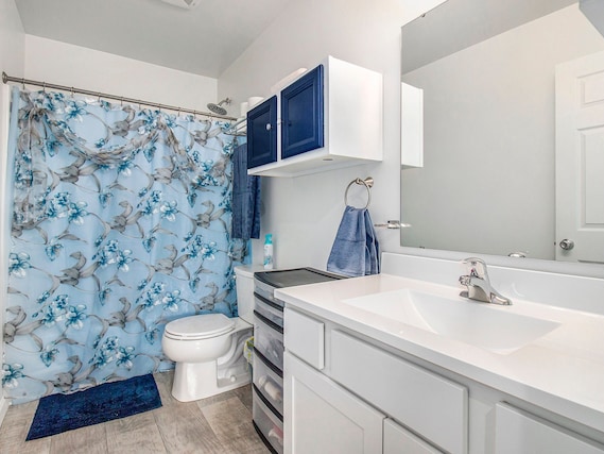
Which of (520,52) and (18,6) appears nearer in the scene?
(520,52)

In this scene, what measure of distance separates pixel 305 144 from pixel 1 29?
6.06 feet

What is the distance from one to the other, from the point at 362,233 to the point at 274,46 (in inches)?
63.0

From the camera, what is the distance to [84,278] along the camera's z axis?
2.01 metres

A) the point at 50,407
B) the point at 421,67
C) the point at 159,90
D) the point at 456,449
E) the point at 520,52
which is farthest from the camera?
the point at 159,90

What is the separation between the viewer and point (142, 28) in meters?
2.28

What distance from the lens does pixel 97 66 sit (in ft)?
8.54

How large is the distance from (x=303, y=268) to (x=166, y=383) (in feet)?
4.29

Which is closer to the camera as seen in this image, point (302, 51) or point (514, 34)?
point (514, 34)

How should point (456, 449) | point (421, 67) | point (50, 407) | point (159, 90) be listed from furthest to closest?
point (159, 90) → point (50, 407) → point (421, 67) → point (456, 449)

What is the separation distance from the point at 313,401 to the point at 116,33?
2805 millimetres

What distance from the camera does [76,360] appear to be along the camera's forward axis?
200 centimetres

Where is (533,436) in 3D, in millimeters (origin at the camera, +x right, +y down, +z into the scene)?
(366, 331, 506)

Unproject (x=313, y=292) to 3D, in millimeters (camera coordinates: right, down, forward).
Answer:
(41, 235, 1129)

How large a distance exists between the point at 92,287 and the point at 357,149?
190 cm

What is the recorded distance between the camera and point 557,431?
482 mm

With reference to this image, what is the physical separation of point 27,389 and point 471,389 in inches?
97.1

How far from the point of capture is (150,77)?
2.83 metres

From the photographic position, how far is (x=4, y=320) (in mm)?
1827

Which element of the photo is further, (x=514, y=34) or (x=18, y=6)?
(x=18, y=6)

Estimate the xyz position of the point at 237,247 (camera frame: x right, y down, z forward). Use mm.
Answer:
(-519, 161, 2510)

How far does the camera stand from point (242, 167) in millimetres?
2302

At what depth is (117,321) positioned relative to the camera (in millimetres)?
2129
